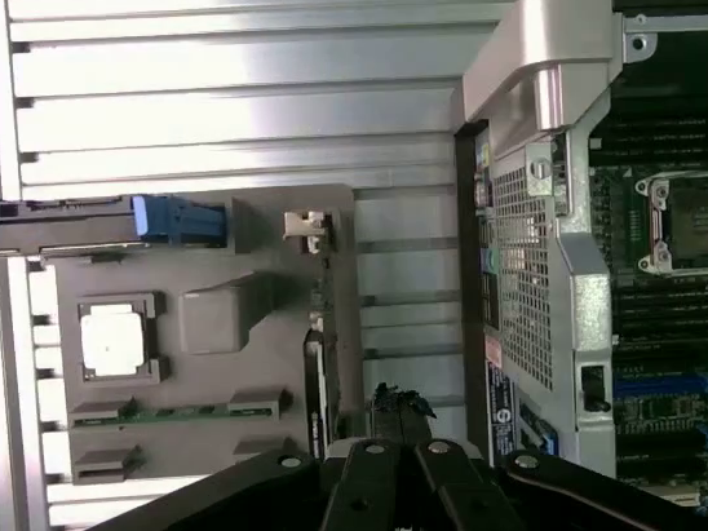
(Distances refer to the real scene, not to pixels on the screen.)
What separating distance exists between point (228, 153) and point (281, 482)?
0.315 meters

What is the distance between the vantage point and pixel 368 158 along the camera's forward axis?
375 millimetres

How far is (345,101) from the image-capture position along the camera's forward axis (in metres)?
0.372

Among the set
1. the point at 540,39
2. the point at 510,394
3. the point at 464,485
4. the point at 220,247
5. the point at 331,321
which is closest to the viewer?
the point at 464,485

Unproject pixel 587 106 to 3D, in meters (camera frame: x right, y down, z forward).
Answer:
(0.099, -0.068, 0.211)

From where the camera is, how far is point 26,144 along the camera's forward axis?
0.377m

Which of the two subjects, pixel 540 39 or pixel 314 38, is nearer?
pixel 540 39

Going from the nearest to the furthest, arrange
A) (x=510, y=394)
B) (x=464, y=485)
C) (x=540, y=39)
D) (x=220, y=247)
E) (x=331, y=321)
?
(x=464, y=485) < (x=540, y=39) < (x=331, y=321) < (x=220, y=247) < (x=510, y=394)

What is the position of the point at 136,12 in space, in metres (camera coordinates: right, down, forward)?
(-0.159, -0.185, 0.371)

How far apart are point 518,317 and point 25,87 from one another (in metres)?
0.381

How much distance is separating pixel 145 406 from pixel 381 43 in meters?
0.317

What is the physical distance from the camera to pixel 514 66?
0.223 m

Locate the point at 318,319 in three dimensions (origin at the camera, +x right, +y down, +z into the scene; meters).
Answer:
(-0.021, 0.032, 0.300)

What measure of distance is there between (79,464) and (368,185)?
28.0 centimetres

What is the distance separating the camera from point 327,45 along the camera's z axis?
37.0 centimetres

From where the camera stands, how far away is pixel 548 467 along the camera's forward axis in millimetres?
102

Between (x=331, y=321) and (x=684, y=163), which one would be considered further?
(x=684, y=163)

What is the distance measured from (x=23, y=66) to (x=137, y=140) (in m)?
0.098

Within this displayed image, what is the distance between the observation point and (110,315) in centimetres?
35.9

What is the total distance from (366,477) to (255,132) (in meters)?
0.320

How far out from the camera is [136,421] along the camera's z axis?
1.152 ft

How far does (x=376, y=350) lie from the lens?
0.383m

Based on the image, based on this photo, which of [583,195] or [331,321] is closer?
[583,195]
